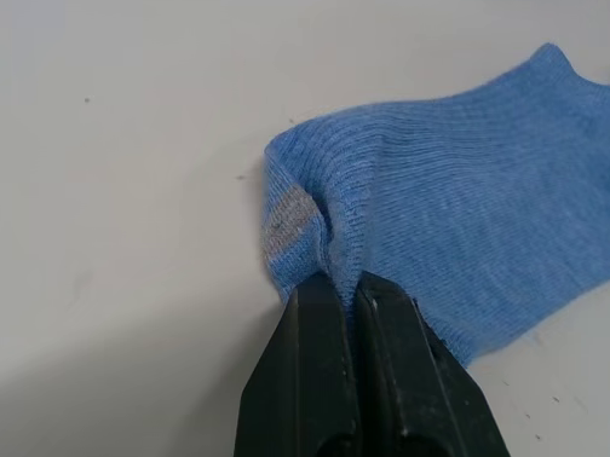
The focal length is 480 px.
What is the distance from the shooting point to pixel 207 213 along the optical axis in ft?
0.356

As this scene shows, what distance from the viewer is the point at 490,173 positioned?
136 millimetres

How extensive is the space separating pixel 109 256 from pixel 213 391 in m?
0.035

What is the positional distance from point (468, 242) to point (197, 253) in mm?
65

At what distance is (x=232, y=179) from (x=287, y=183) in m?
0.015

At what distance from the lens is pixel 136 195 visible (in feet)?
0.352

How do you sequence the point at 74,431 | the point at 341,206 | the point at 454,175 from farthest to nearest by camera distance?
the point at 454,175, the point at 341,206, the point at 74,431

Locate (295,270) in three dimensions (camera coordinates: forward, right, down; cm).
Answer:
(10.0, -0.2, 0.9)

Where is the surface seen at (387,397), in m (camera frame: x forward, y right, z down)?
(0.061, 0.011, 0.022)

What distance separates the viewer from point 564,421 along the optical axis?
0.104 m

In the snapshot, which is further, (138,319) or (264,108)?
(264,108)

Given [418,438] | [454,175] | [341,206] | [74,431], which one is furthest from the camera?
[454,175]

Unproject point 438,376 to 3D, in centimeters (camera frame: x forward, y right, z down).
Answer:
(6.5, 1.8, 2.0)

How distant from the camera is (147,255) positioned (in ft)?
0.326

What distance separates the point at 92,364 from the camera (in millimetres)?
84

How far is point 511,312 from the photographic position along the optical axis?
0.113 metres

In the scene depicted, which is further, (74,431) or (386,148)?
(386,148)

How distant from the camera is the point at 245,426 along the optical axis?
6.1 cm

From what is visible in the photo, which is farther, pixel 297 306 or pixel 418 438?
pixel 297 306

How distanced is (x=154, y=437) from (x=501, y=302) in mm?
81

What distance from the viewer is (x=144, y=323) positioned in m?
0.091

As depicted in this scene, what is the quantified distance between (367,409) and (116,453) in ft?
0.140

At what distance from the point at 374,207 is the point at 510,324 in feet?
0.136
